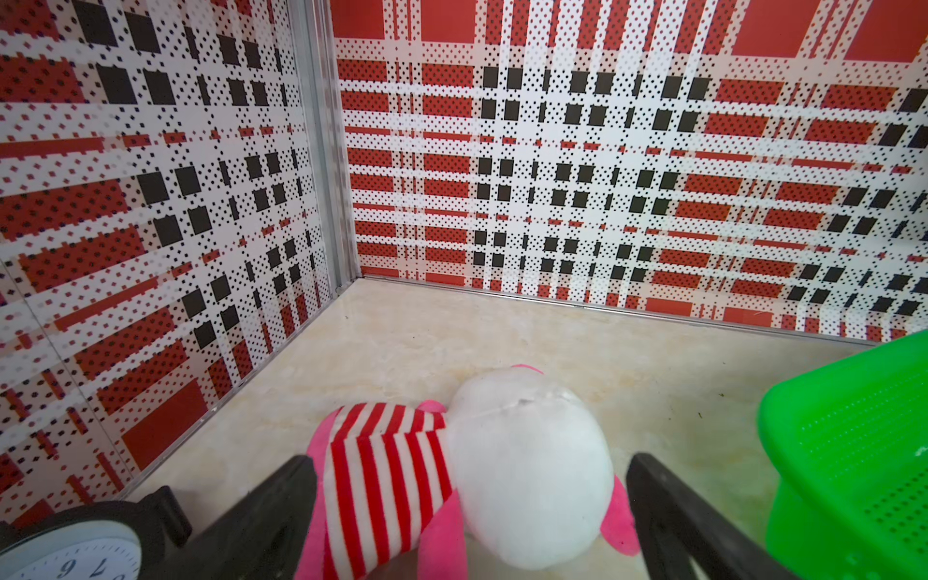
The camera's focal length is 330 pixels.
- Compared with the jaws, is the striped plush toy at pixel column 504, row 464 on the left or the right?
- right
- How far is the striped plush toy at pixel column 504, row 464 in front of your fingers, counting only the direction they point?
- ~2.3 inches
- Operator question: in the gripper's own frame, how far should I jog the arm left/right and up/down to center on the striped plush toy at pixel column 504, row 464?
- 0.8 inches right and 3.0 inches down
